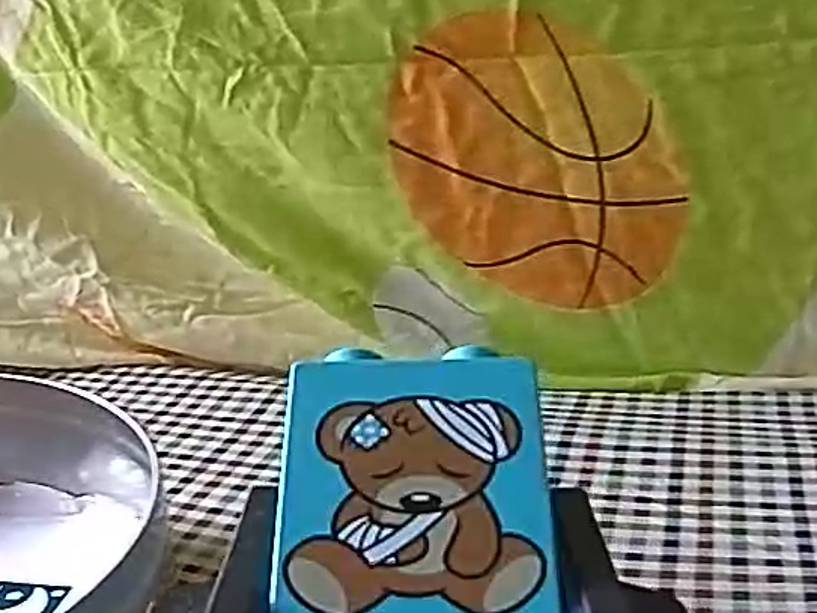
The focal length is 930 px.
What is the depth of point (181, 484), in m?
0.423
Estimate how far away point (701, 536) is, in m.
0.353
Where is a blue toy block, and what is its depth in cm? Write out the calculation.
Location: (411, 526)
Opposite edges: (277, 533), (552, 533)
Size in pixels = 552 - 277 = 275 px
Physical size ≈ 3.1 cm
Distance from the camera = focal length · physical size / size in pixels = 930 · 3.1 / 275 = 10.5 cm
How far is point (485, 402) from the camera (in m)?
0.113
